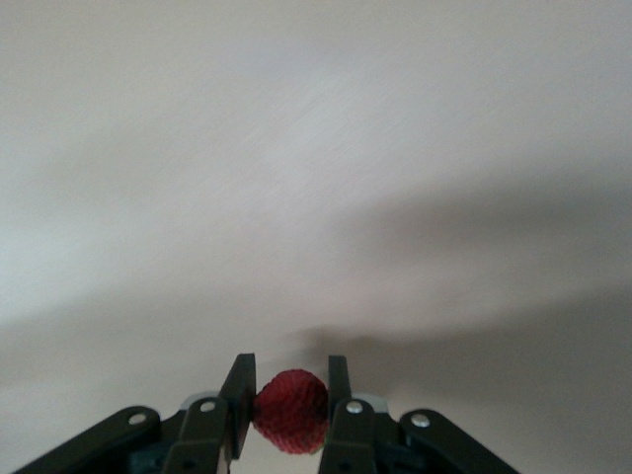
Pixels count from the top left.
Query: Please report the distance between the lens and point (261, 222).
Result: Point (261, 222) sits about 7.6 in away.
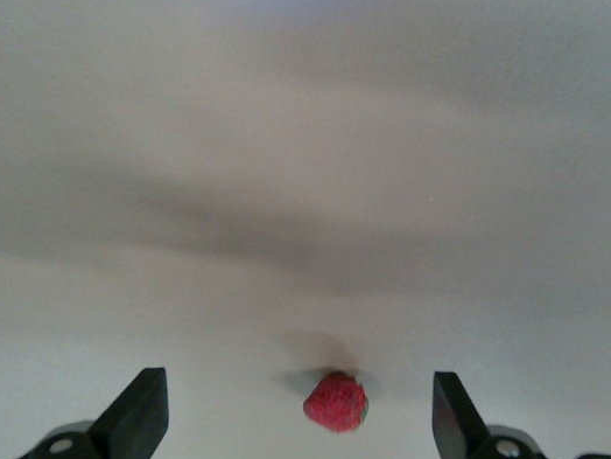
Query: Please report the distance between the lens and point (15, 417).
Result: Point (15, 417) sits about 11.8 in away.
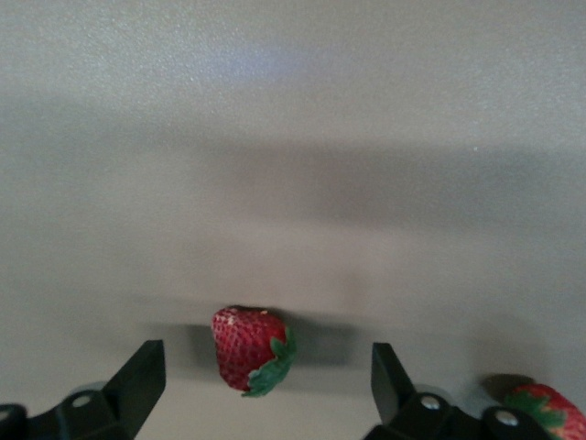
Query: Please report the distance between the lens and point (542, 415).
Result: Point (542, 415) sits about 5.6 in away.
